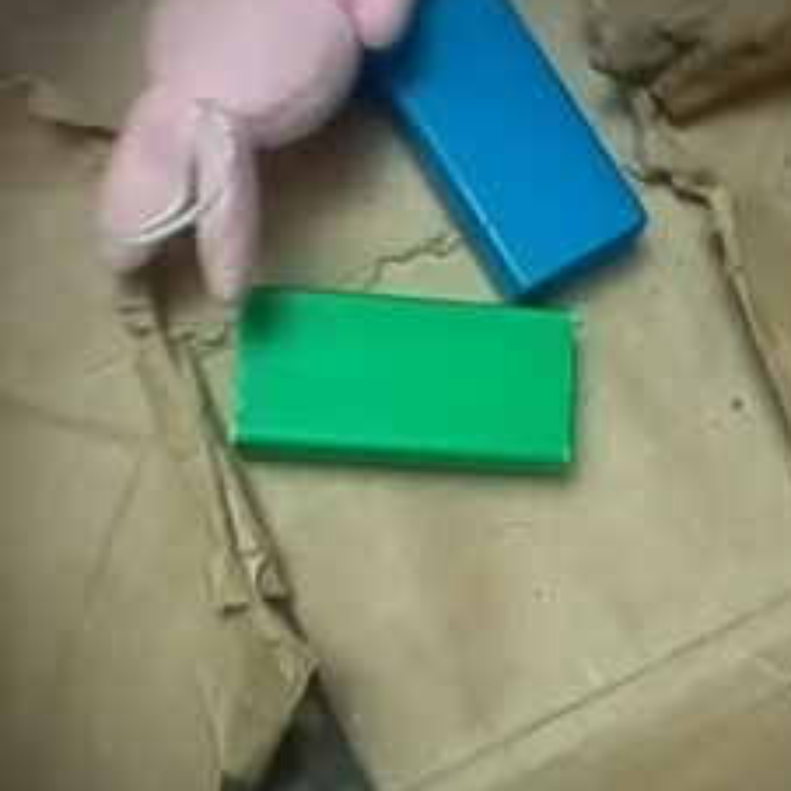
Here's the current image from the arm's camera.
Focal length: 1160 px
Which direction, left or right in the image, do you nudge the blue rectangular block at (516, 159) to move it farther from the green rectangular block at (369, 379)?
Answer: right
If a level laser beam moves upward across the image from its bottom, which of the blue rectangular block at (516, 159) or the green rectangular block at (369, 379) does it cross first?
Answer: the green rectangular block
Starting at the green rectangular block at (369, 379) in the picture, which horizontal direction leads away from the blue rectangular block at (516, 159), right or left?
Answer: left
